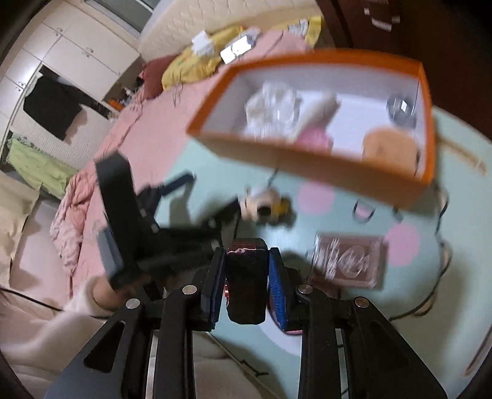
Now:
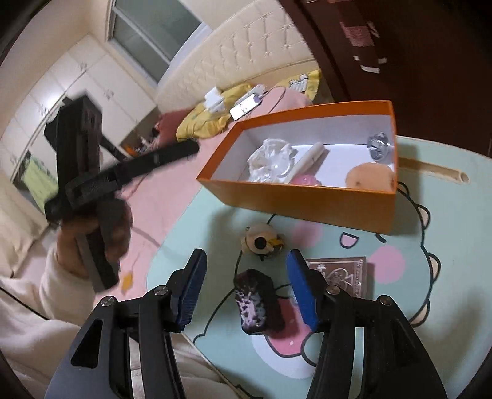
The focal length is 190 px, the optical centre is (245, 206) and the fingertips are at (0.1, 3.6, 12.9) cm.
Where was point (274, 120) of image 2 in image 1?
[273, 64]
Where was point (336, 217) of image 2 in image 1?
[352, 184]
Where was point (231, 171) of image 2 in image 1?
[225, 119]
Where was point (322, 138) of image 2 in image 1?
[332, 88]
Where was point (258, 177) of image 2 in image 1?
[258, 128]
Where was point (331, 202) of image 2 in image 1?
[346, 171]
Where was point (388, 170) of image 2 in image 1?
[413, 142]
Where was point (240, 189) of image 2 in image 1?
[237, 145]
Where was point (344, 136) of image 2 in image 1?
[360, 90]
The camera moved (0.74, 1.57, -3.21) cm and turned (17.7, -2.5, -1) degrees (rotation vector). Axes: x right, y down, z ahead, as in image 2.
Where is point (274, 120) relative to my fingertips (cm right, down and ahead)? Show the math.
In image 1: (273, 64)
Lens distortion: too large to triangulate
Depth by eye ≈ 24.5 cm
Right of the camera ≈ 4.2 cm
Down from the camera ≈ -12.2 cm
From the fingertips = (right, down, depth) - fingertips = (4.2, -12.2, 24.5) - (0.1, 3.6, 12.9) = (4.1, -15.8, 11.6) cm
Between the fingers? no
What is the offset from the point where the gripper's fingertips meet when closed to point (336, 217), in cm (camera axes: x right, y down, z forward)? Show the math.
In image 1: (352, 184)
Lens distortion: too large to triangulate
Depth by eye ≈ 16.1 cm
Right of the camera ≈ 8.4 cm
Down from the camera ≈ 1.1 cm
From the fingertips = (right, down, depth) - fingertips = (8.4, 1.1, 16.1) - (0.1, 3.6, 12.9) = (8.3, -2.5, 3.2) cm
Between the fingers? no
